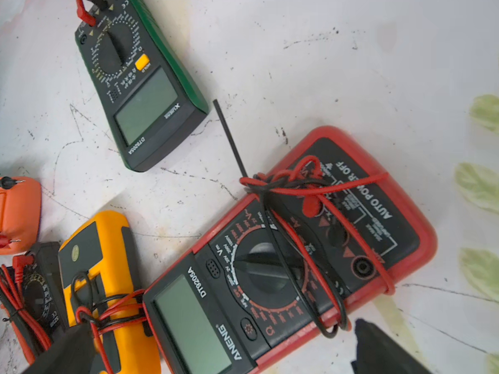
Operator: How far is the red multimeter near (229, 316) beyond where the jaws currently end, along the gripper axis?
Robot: approx. 2.5 in
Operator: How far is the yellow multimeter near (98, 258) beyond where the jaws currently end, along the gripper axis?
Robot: approx. 4.7 in
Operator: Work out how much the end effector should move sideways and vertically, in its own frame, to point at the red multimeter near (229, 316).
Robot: 0.2 in to the right and 2.6 in down
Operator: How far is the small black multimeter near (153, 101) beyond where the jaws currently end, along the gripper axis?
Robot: approx. 6.9 in
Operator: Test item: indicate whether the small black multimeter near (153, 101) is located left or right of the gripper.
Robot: left
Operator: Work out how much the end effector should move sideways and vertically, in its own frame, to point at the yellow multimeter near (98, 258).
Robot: 4.0 in to the left and 2.8 in down
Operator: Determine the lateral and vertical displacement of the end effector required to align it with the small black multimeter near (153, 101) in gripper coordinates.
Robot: 2.2 in to the left and 1.5 in up
